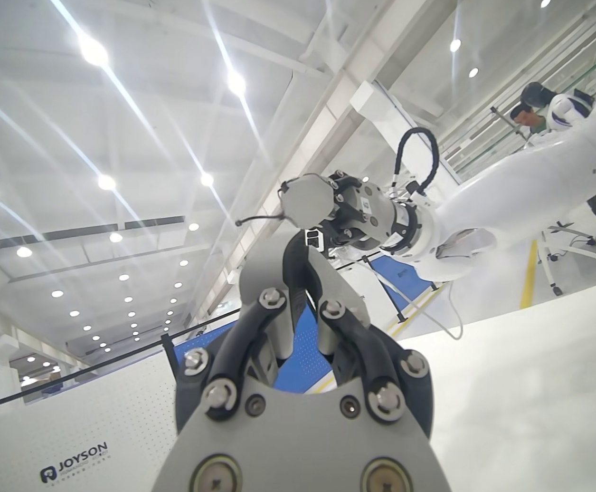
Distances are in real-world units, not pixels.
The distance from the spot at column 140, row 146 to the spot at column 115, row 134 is 0.41 meters.
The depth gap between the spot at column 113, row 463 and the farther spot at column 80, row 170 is 2.61 meters.
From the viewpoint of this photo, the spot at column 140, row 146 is 4.17 meters away.
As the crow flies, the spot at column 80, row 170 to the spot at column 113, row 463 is 4.71 meters.
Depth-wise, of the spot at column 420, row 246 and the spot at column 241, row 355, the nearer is the spot at column 241, row 355.
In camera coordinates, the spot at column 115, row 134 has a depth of 3.83 meters.
